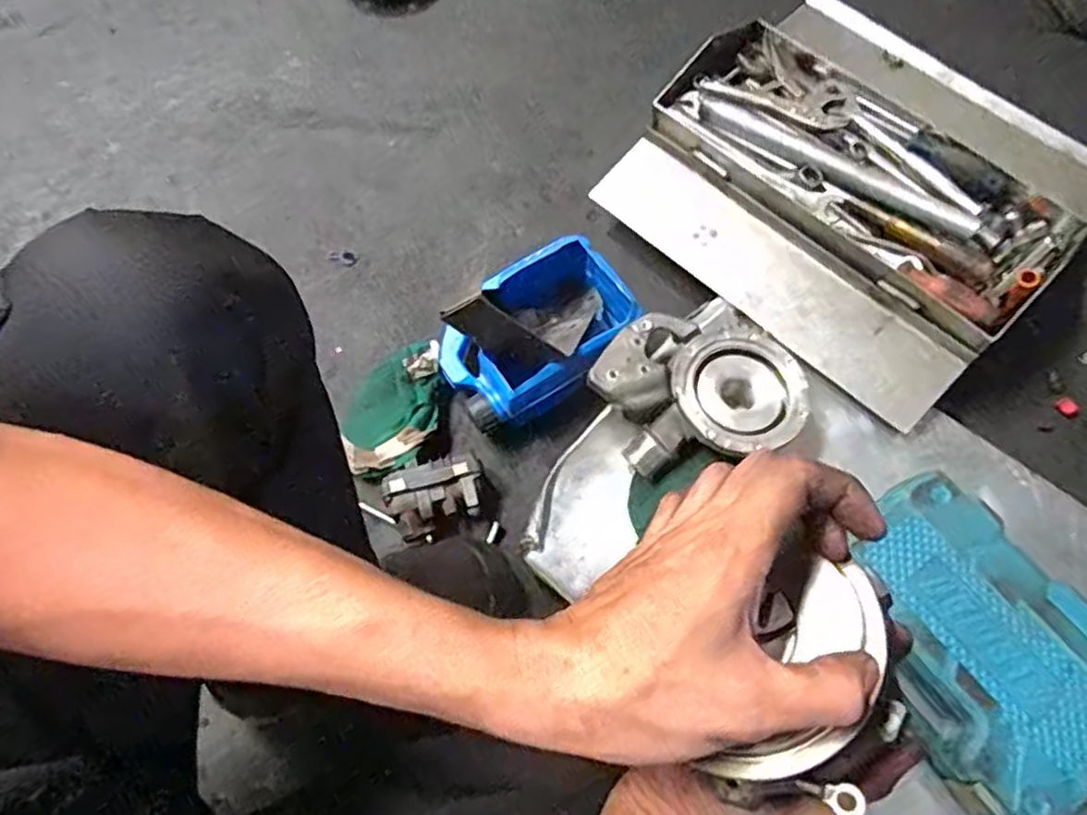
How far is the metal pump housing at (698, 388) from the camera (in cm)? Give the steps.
Edges: (606, 401), (795, 359)
Actual size: about 20.0 cm
Size in the image = sqrt((795 - 606)^2 + (401 - 359)^2) = 194 px
Focal length: about 710 px
Depth = focal length * actual size / size in the image = 710 * 20.0 / 194 = 73.2 cm
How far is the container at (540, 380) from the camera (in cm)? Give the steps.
Edges: (451, 387), (606, 260)
Actual size: about 22.1 cm
Size in the image = sqrt((606 - 451)^2 + (387 - 260)^2) = 200 px
Depth = focal length * actual size / size in the image = 710 * 22.1 / 200 = 78.5 cm
